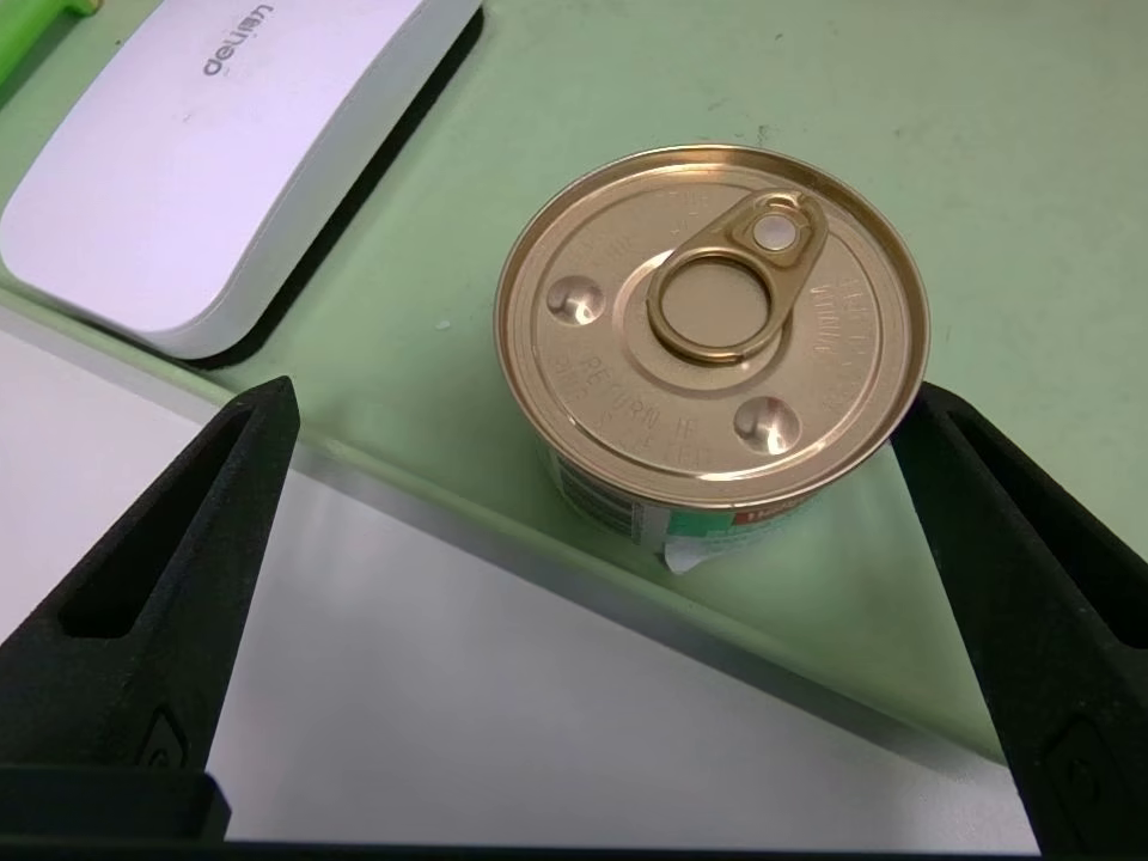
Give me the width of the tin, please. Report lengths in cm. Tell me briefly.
Just about 6.2 centimeters.
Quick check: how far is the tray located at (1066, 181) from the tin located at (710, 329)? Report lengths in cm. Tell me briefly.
~11.1 centimeters
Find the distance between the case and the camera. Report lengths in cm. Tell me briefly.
I'd estimate 15.4 centimeters.
